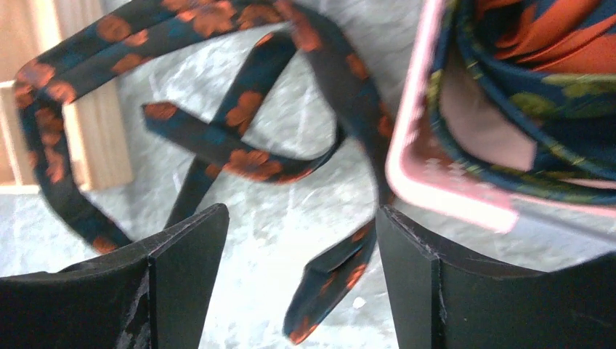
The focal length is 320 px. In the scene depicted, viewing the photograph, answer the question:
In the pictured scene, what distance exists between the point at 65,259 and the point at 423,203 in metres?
0.48

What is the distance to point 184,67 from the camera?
0.977 ft

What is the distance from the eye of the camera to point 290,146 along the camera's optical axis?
0.898 ft

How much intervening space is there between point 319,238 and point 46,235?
1.316ft

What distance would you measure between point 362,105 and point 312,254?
146 millimetres

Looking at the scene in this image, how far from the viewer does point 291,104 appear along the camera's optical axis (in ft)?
0.87

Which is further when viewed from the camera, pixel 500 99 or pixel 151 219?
pixel 151 219

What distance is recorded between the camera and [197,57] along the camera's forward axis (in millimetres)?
291

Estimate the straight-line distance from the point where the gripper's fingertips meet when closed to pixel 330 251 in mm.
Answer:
129

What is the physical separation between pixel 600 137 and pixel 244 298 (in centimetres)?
31.4

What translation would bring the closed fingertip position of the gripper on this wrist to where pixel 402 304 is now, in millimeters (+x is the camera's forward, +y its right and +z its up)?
(-41, 36, -27)

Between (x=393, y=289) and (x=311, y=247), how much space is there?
169 millimetres

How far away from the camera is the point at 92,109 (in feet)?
1.01

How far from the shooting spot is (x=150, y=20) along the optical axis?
26.2 centimetres

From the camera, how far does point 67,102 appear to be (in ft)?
0.95

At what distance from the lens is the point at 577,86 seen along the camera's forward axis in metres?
0.16

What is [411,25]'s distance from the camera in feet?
0.73

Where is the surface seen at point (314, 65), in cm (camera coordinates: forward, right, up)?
(20.2, 0.0, 6.9)

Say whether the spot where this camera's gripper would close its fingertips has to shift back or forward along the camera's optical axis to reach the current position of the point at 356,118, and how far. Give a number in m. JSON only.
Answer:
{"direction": "forward", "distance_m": 0.055}

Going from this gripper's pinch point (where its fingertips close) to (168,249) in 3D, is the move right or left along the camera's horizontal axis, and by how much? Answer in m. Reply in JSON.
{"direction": "left", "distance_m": 0.037}

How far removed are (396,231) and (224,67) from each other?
0.763ft

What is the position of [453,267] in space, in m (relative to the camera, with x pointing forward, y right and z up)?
(0.072, 0.032, -0.022)

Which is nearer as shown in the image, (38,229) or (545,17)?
(545,17)

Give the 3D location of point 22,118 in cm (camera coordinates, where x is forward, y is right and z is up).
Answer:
(29.8, -27.9, 5.2)

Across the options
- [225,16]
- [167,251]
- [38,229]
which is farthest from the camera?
[38,229]

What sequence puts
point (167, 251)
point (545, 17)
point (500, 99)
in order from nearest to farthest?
point (167, 251) → point (545, 17) → point (500, 99)

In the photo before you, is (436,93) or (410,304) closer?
(410,304)
